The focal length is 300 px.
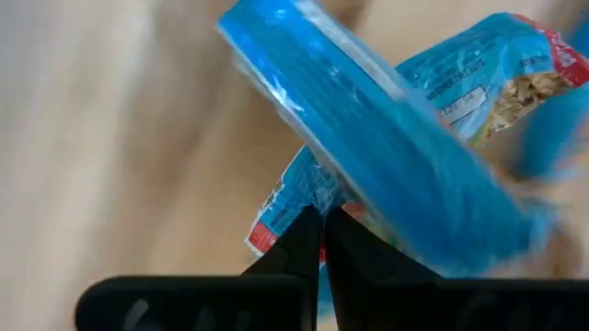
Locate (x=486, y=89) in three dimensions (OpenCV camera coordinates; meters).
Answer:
(0.056, -0.023, 0.087)

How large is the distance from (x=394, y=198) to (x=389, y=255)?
0.078 ft

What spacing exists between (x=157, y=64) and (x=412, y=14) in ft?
0.392

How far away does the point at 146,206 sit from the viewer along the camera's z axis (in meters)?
0.140

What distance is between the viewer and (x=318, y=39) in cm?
8.8

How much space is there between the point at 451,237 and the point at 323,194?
0.137 feet

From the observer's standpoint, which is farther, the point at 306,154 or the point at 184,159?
the point at 184,159

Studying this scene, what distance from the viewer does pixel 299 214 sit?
97 millimetres

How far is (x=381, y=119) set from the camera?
3.33 inches

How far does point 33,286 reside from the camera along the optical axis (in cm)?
13.9

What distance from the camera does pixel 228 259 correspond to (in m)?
0.157

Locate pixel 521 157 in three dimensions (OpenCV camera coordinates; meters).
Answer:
(0.125, -0.006, 0.165)

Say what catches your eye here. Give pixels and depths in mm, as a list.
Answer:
- bright blue granola bar (386,175): 87 mm
- blue wrapper (317,191): 100 mm

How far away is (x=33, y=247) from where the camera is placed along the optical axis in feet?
0.438

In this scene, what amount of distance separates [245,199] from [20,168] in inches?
3.74

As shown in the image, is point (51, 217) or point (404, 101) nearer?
point (404, 101)

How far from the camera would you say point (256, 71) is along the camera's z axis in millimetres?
90
